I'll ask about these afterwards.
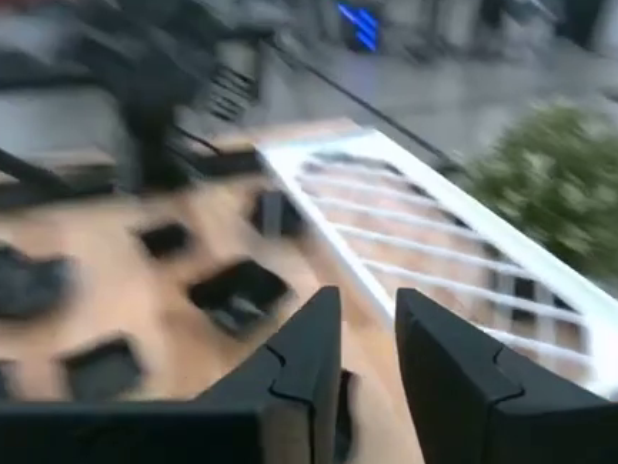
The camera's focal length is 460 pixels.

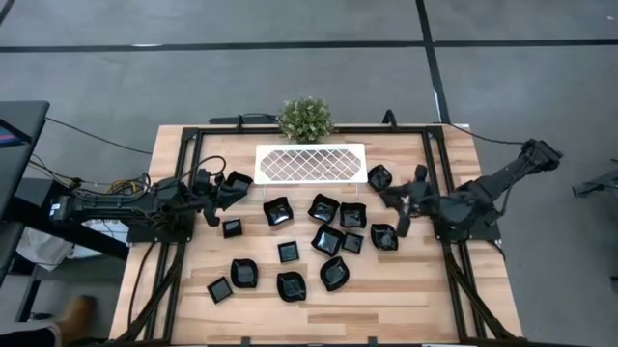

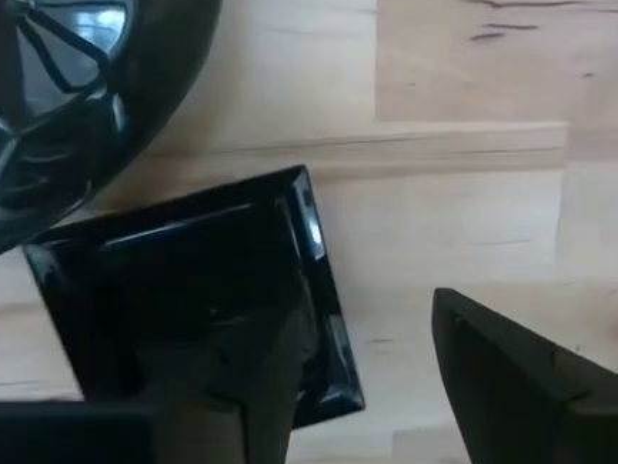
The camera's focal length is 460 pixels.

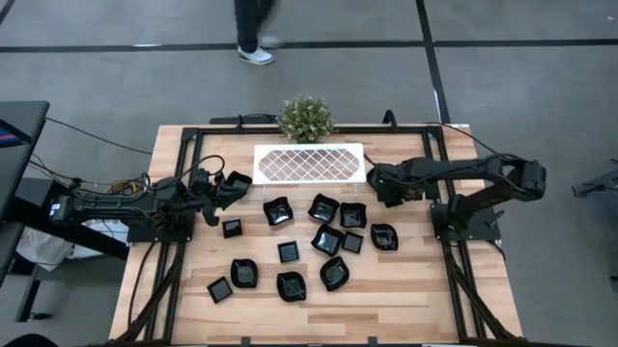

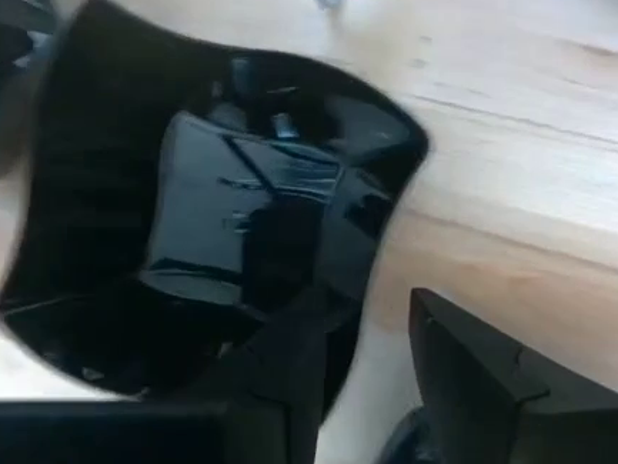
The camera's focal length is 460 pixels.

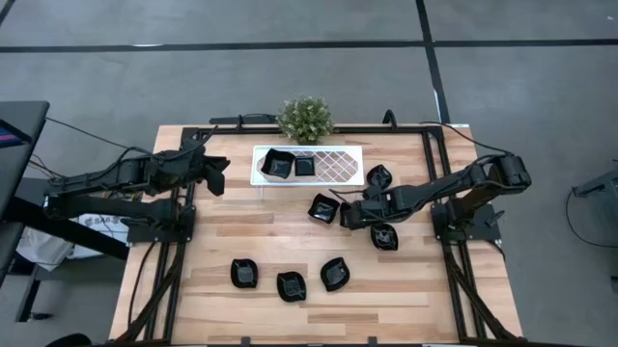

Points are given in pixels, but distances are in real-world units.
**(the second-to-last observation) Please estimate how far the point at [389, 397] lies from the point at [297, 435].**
approx 0.074 m

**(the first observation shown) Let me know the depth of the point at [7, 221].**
Roughly 0.624 m from the viewpoint.

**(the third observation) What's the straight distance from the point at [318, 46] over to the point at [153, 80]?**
Best guess: 0.043 m.

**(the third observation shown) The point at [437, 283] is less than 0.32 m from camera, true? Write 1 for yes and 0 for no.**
1

